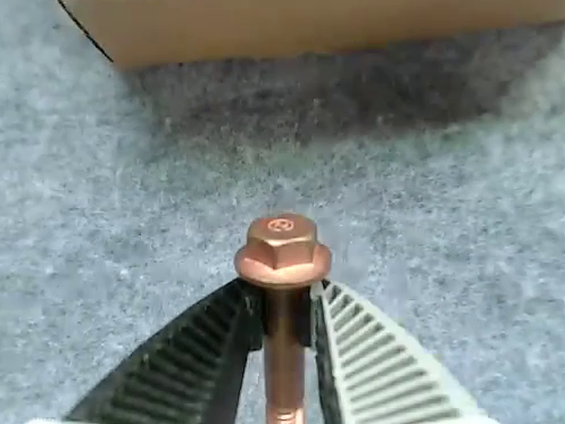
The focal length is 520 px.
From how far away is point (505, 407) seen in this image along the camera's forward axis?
0.182m

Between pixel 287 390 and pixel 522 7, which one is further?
pixel 522 7

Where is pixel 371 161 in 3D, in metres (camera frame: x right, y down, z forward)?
(0.032, -0.018, 0.184)

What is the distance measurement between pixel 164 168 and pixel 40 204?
0.142 feet

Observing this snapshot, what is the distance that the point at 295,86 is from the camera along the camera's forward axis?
184 mm

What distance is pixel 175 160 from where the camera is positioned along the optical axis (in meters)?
0.181

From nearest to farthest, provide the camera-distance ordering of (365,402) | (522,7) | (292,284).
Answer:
(365,402) < (292,284) < (522,7)

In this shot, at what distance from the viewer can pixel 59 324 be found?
176 millimetres

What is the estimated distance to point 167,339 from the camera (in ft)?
0.328

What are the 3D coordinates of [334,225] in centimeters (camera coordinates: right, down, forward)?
(1.9, 0.5, 18.4)

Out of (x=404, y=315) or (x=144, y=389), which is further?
(x=404, y=315)

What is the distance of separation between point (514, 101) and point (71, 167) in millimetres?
157

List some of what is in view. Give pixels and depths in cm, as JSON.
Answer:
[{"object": "cardboard box", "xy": [307, 9], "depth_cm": 14.4}, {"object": "copper bolt", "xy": [282, 265], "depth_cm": 11.1}]

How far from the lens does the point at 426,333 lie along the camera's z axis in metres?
0.184

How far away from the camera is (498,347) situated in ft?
0.599

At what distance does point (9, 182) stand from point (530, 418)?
0.650 ft

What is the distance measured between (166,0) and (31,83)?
0.078 m

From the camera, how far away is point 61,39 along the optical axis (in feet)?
0.592
